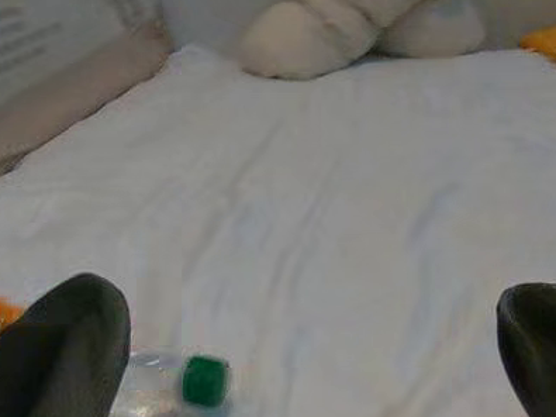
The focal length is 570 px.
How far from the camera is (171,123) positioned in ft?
2.717

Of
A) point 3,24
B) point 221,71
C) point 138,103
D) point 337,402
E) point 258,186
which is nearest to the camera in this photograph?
point 337,402

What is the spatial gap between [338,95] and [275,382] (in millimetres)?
600

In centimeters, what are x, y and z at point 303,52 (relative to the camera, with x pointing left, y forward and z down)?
(-4.2, 100.3, -26.8)

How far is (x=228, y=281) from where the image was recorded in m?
0.471

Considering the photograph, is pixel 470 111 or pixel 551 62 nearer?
pixel 470 111

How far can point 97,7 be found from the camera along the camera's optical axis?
0.999m

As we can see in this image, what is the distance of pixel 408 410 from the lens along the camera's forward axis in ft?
1.110

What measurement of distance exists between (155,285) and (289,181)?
226 mm

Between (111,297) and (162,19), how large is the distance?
1217 mm

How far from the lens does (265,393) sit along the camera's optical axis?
35.8 centimetres

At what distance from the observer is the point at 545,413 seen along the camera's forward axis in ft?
0.284

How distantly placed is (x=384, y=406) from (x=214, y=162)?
1.378 ft

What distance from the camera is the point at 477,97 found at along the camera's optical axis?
2.762 feet

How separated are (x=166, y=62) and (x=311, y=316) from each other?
2.808ft

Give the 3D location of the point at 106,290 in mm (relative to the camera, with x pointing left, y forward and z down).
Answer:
(29, 95, 14)

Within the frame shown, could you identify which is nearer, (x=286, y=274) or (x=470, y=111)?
(x=286, y=274)

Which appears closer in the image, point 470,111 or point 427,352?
point 427,352

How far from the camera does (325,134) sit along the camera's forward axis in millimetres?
761

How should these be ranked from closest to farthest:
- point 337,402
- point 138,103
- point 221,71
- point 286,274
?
point 337,402
point 286,274
point 138,103
point 221,71

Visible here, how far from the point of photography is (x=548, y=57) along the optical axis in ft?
3.304

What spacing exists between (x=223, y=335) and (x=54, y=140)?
0.507m

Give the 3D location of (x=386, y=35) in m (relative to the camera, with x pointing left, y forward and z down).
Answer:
(-0.200, 1.082, -0.319)
